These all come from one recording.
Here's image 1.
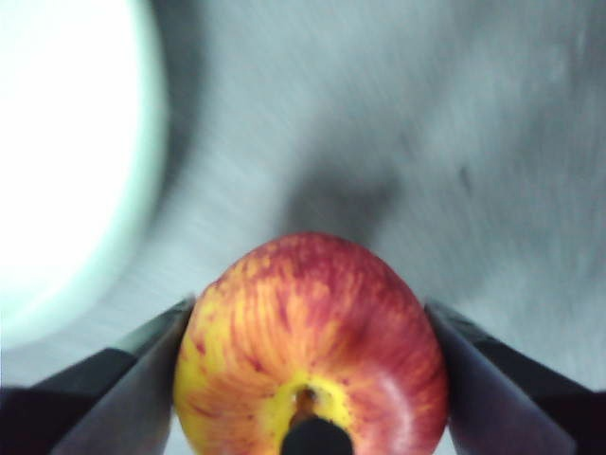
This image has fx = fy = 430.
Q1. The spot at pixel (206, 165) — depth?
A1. 6.7 in

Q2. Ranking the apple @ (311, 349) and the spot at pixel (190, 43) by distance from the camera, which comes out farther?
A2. the spot at pixel (190, 43)

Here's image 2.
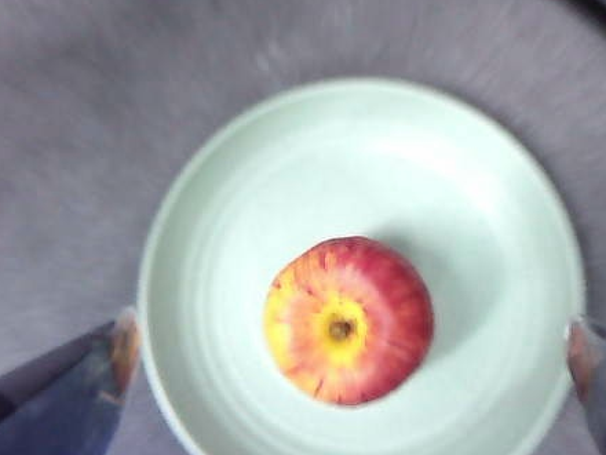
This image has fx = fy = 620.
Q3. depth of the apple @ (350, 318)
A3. 9.2 in

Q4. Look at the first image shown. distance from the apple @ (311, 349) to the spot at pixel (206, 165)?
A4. 4.1 in

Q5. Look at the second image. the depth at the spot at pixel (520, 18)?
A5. 12.4 in

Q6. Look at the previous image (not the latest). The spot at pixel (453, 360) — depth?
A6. 4.2 in

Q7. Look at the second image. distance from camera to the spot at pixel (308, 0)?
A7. 13.2 in

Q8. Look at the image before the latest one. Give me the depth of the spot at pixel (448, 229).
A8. 6.6 in

